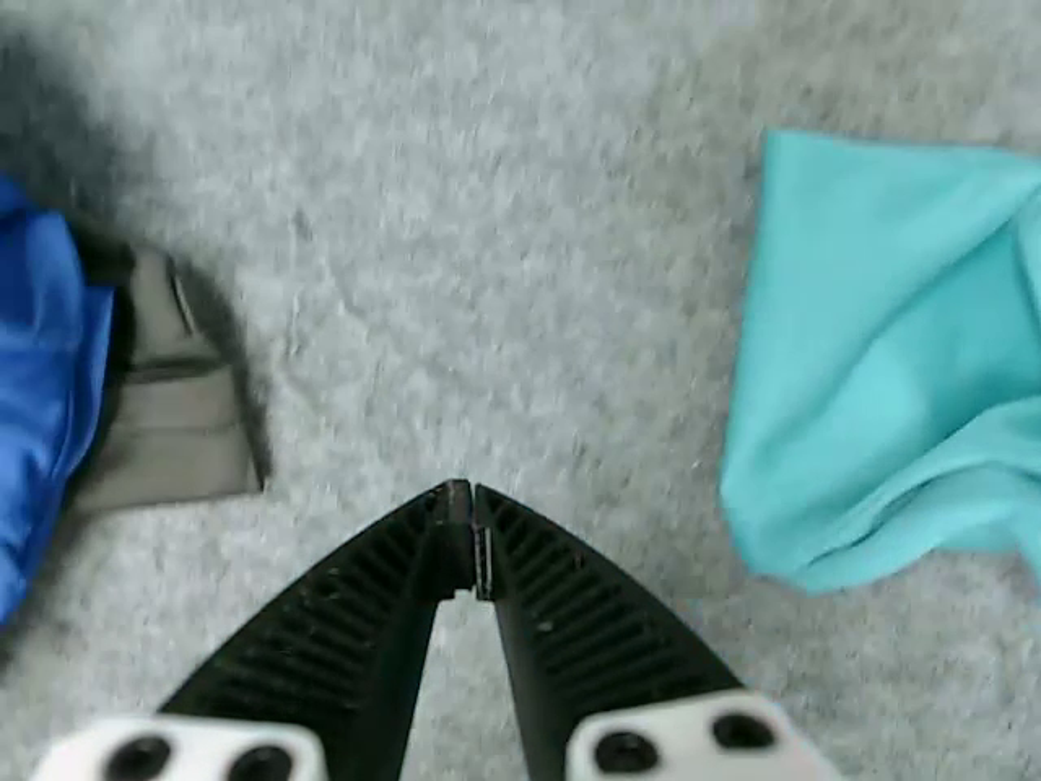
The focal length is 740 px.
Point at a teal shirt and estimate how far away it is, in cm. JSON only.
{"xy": [897, 376], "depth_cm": 22.8}
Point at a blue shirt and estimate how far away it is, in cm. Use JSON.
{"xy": [33, 407], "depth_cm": 19.4}
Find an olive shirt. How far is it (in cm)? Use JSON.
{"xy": [165, 431], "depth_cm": 22.3}
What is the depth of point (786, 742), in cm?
7.3
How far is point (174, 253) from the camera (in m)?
0.223
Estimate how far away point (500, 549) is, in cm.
11.2
